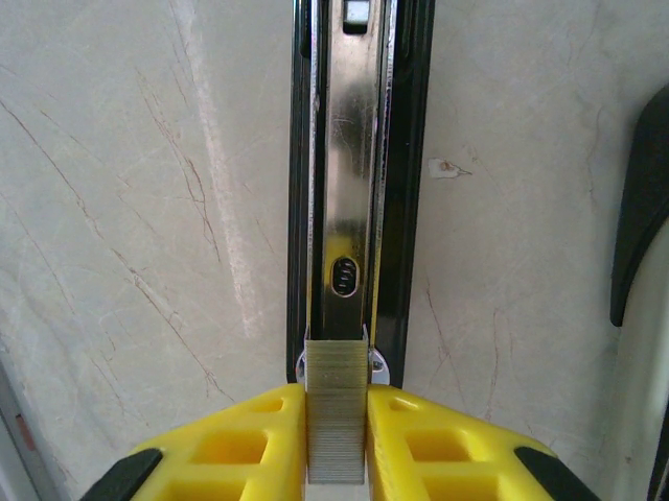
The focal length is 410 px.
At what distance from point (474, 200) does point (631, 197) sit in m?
0.04

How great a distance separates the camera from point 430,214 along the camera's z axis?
0.374ft

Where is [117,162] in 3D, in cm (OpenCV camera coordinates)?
(-6.4, -2.7, 12.3)

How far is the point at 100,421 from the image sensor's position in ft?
0.52

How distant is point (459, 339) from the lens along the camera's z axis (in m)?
0.12

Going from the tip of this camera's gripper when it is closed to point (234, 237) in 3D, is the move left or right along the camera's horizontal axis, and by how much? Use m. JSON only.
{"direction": "left", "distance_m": 0.030}

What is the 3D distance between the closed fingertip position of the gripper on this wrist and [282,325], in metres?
0.04

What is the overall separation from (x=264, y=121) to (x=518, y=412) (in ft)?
0.39

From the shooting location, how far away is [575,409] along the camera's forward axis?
12.6 centimetres

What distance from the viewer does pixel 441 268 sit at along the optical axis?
0.12 metres

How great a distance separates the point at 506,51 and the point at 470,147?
0.02 meters

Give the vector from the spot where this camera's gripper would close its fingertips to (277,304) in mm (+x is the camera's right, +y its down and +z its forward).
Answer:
(-18, -18, 37)

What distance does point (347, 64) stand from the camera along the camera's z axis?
0.08 meters

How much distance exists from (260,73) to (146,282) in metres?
0.08

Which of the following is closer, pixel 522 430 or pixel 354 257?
pixel 354 257

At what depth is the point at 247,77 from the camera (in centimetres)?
11.0

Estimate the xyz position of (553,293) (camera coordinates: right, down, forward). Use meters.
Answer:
(0.064, 0.012, 0.116)

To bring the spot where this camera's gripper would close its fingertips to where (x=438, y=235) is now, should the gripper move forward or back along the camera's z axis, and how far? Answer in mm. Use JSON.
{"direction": "forward", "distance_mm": 23}

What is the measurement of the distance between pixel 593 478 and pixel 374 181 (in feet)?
0.42

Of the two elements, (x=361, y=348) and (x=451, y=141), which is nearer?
(x=361, y=348)

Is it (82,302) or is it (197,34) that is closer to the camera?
(197,34)

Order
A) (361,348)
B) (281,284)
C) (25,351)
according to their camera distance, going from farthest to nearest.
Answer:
(25,351) > (281,284) > (361,348)

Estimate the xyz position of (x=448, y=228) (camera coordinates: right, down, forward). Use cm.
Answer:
(3.3, -0.7, 11.4)

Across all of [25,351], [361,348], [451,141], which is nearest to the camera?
[361,348]

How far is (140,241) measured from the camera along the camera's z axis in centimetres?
13.0

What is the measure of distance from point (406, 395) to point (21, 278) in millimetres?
138

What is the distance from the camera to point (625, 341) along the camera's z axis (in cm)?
10.7
